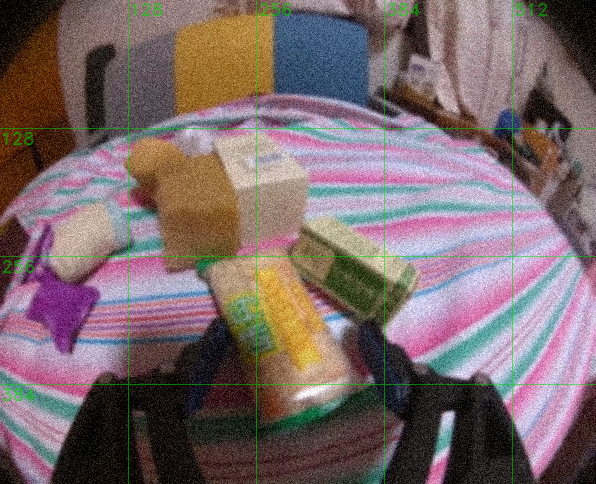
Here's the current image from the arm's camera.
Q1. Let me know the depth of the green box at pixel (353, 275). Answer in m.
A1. 0.117m

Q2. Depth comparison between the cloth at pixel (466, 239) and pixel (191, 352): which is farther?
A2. the cloth at pixel (466, 239)

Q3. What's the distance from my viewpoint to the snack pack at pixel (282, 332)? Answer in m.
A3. 0.102m

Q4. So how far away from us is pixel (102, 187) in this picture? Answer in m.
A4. 0.230m

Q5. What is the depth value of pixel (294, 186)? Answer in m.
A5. 0.141m

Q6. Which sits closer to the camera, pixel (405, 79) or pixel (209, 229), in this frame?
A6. pixel (209, 229)

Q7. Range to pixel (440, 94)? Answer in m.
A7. 0.696m

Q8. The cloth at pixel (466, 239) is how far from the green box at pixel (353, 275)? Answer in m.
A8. 0.157m

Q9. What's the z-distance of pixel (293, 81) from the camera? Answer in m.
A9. 0.648m

